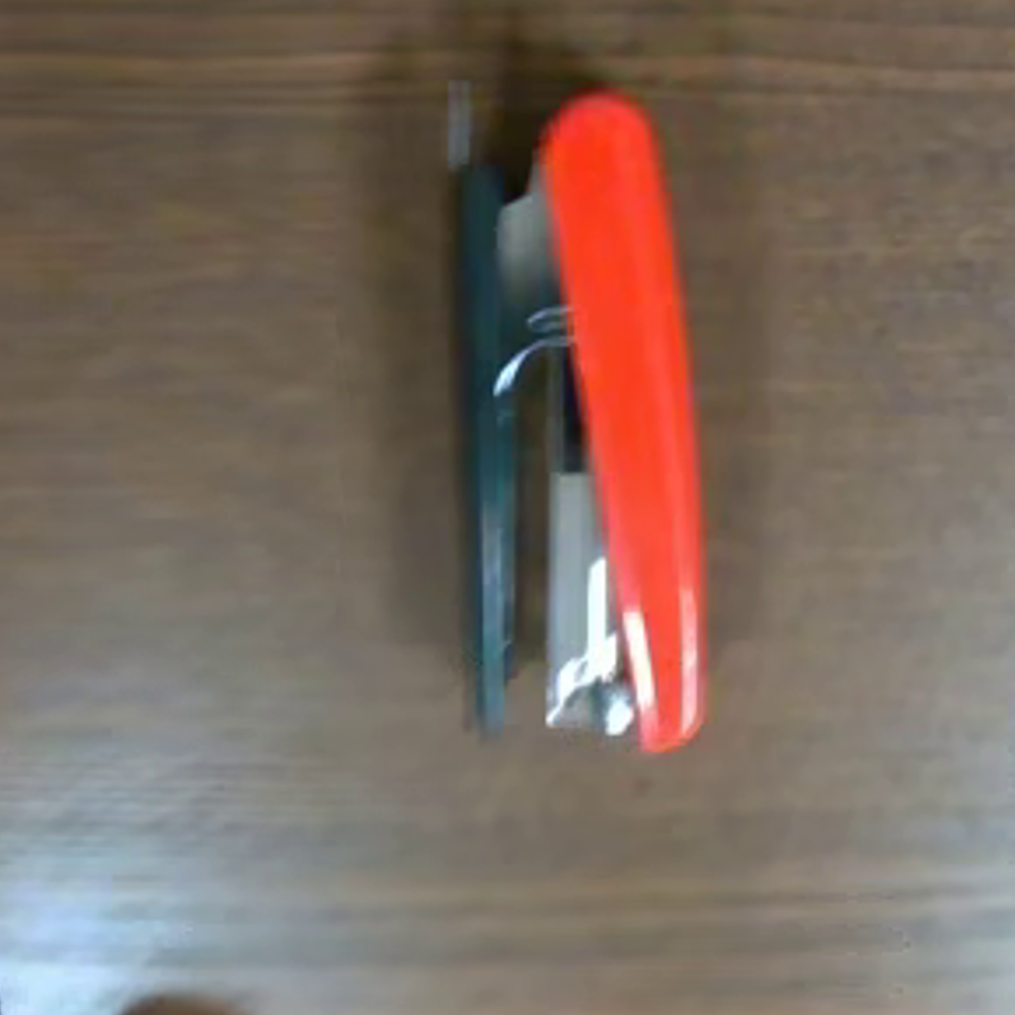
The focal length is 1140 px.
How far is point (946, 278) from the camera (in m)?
0.187
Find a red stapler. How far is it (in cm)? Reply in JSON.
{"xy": [572, 306], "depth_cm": 16.9}
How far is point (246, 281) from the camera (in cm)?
19.3
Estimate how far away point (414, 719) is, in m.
0.221
